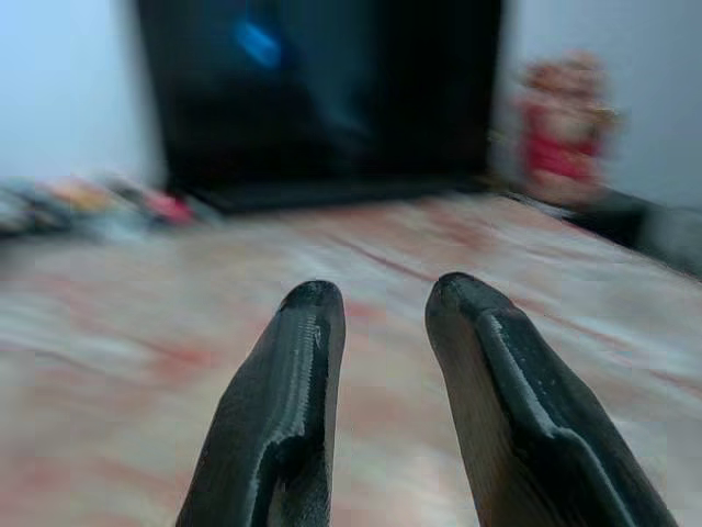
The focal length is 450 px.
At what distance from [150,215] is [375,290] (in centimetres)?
60.8

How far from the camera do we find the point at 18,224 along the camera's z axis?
2.759 feet

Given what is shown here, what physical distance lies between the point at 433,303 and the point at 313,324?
1.43 inches

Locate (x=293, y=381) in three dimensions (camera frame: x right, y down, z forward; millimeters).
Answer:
(-9, 16, 63)

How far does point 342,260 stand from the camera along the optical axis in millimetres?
585

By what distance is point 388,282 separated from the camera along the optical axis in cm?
49.2

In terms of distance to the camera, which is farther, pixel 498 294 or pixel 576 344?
pixel 576 344

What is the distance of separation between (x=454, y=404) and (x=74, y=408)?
34.1 cm

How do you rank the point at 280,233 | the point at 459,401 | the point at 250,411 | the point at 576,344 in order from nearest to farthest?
the point at 250,411 < the point at 459,401 < the point at 576,344 < the point at 280,233

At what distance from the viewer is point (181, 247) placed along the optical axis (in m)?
0.766

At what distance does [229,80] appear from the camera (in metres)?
0.954

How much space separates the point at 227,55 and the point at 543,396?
1.017m

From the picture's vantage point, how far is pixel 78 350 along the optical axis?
1.296ft

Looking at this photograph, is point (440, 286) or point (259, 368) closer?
point (259, 368)

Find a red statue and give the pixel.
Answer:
(565,132)

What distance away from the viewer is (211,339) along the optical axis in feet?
1.319

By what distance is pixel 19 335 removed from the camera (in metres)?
0.425

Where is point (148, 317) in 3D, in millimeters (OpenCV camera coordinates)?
(-208, 53, 444)
